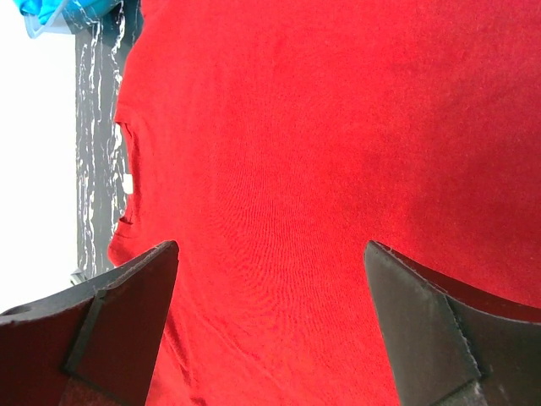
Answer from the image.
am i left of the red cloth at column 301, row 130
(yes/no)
Yes
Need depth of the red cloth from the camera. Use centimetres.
23.2
